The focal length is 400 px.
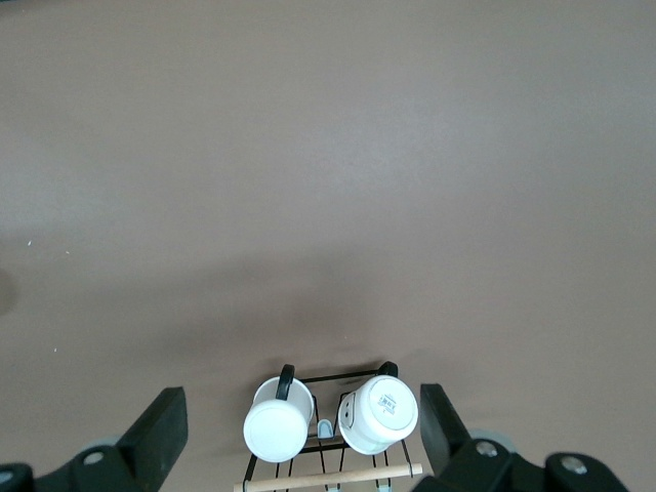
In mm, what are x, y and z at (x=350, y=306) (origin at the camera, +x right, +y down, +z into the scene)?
(32, 97, 652)

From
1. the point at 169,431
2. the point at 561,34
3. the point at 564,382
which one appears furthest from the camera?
the point at 564,382

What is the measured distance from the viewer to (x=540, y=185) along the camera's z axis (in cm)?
62.6

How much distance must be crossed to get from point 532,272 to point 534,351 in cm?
13.4

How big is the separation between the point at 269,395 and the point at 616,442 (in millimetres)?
599

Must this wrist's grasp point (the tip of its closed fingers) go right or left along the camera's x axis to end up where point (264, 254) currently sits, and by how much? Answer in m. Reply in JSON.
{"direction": "left", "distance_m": 0.096}

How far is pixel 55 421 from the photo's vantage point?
0.68 meters

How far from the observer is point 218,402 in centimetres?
67.4

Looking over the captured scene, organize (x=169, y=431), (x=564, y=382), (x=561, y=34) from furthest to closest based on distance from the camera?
(x=564, y=382), (x=561, y=34), (x=169, y=431)

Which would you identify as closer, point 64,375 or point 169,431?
point 169,431

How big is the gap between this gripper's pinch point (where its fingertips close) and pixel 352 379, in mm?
526

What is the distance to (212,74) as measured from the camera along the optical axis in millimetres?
612

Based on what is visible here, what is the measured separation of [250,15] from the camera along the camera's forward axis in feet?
1.97

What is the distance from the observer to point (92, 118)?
62.3cm

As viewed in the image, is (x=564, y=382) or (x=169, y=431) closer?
(x=169, y=431)

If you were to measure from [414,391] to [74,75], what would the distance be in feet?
2.46

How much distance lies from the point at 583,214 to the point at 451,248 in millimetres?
218

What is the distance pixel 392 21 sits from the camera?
1.965 feet

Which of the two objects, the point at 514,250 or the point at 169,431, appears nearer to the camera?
the point at 169,431

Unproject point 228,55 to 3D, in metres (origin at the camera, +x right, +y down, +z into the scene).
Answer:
(-0.158, -0.296, 0.608)

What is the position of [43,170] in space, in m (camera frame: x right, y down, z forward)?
(-0.463, -0.124, 0.633)

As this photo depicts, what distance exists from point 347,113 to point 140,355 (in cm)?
52.6

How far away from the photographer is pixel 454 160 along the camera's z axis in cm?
62.3

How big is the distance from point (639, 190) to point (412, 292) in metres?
0.39

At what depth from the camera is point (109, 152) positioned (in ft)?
2.06

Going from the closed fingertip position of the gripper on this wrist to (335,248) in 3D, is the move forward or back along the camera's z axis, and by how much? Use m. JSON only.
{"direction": "forward", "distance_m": 0.478}

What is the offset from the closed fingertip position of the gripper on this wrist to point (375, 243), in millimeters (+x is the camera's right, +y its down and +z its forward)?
(83, -66, 476)
